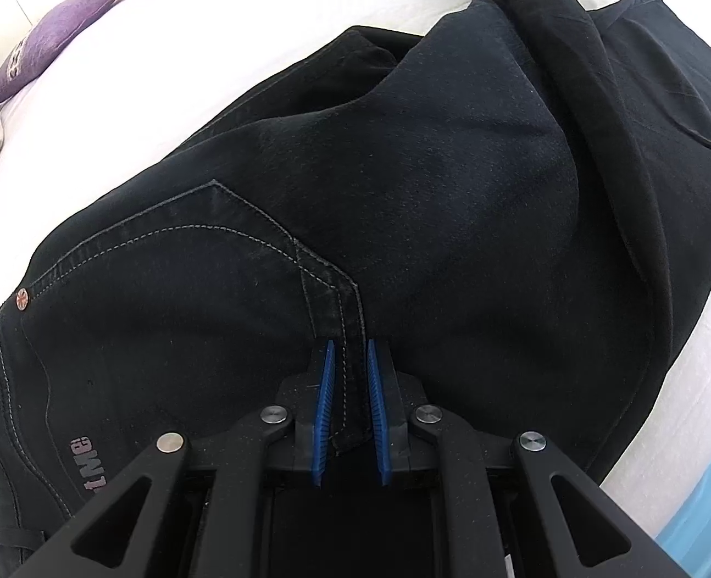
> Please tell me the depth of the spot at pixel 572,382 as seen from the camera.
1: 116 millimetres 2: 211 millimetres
1: 116 millimetres
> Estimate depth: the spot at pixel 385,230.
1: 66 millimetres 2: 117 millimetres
2: 117 millimetres
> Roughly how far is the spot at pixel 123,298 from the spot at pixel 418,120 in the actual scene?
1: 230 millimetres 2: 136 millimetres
2: 136 millimetres
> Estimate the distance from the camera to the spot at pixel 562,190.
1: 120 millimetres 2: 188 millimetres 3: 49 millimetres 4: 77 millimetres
1: 120 millimetres
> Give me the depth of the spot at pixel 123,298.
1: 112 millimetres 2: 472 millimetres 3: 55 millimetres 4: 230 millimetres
1: 112 millimetres
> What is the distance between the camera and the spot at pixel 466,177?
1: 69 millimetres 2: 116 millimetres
2: 116 millimetres
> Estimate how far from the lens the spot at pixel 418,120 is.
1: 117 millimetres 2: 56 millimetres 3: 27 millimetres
1: 117 millimetres
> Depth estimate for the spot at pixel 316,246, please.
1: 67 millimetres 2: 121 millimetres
2: 121 millimetres
